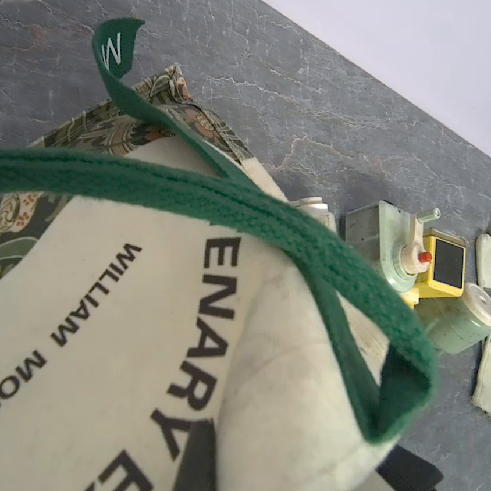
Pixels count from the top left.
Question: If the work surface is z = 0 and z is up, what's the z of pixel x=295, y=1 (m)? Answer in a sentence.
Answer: Relative to the work surface, the height of pixel x=295, y=1 is 0.020 meters.

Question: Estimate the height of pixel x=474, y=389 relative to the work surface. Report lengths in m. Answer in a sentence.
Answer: Pixel x=474, y=389 is 0.000 meters above the work surface.

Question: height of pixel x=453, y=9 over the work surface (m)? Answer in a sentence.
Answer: Pixel x=453, y=9 is 0.112 meters above the work surface.

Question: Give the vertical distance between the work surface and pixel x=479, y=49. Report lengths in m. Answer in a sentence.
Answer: Relative to the work surface, the height of pixel x=479, y=49 is 0.100 meters.

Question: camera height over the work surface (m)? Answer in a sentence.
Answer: The lens's height over the work surface is 0.325 meters.

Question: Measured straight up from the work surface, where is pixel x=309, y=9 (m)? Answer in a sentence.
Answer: Pixel x=309, y=9 is 0.020 meters above the work surface.

